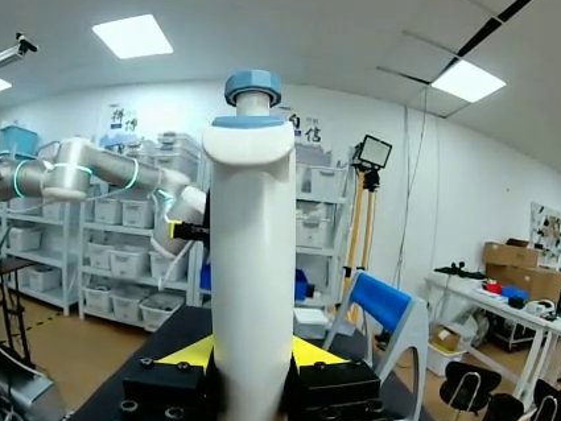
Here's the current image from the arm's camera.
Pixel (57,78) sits 2.3 m from the camera.
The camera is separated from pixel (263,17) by 1.7 m.
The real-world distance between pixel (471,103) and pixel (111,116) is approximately 4.0 m.
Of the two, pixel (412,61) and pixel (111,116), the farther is pixel (111,116).
